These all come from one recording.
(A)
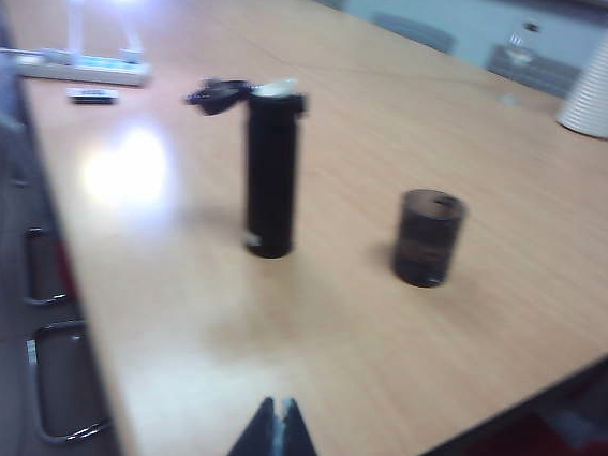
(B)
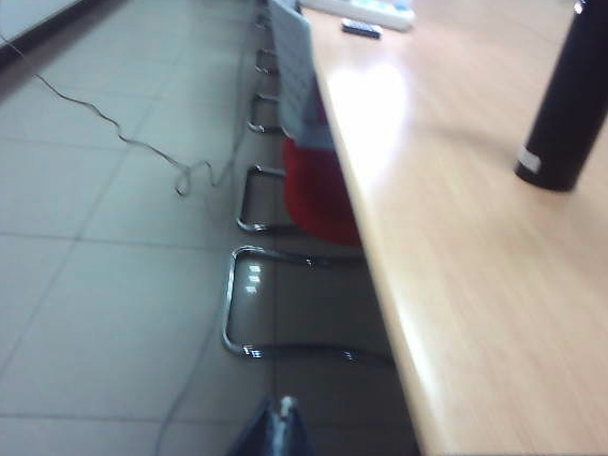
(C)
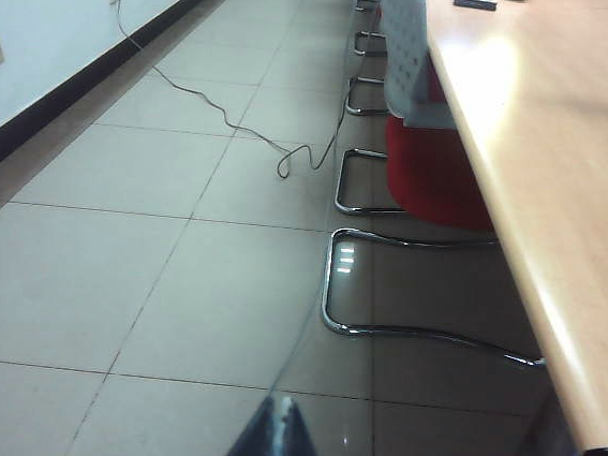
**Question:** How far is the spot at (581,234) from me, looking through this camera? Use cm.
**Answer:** 34.4 cm

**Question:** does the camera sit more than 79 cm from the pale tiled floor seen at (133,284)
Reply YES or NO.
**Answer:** YES

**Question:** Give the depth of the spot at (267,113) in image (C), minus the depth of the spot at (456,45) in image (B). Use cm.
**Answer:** 123.9 cm

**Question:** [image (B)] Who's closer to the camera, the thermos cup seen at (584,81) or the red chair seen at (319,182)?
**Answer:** the thermos cup

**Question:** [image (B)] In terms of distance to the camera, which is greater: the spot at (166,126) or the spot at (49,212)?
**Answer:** the spot at (166,126)

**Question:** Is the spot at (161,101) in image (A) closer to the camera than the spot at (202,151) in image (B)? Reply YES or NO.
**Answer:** YES

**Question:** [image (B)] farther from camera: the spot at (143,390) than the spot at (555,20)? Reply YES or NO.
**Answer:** NO

